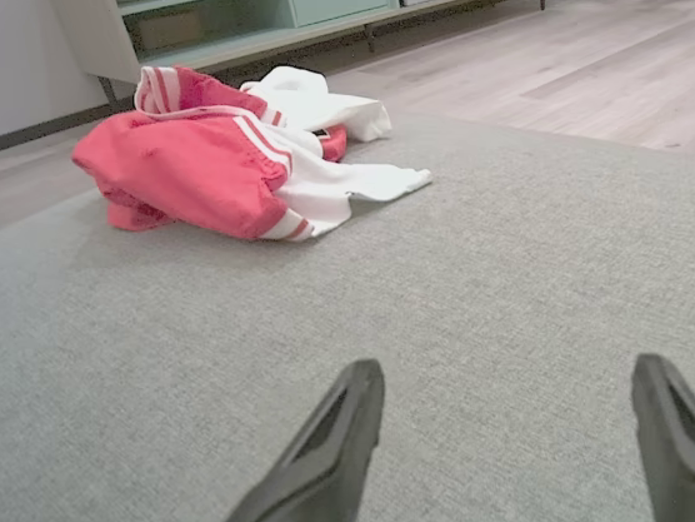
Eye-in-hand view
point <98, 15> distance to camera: 191.9 cm
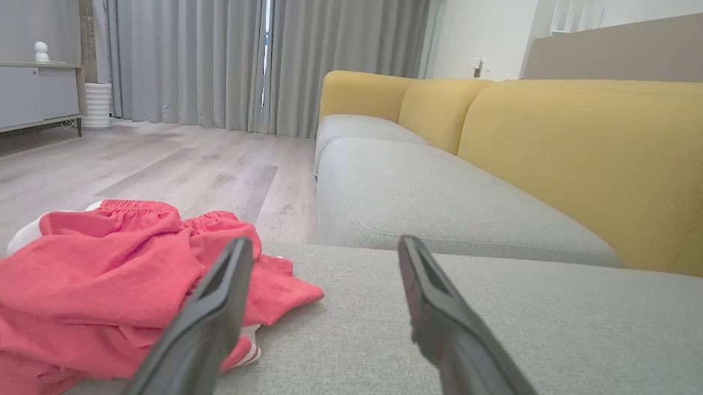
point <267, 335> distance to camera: 28.6 cm
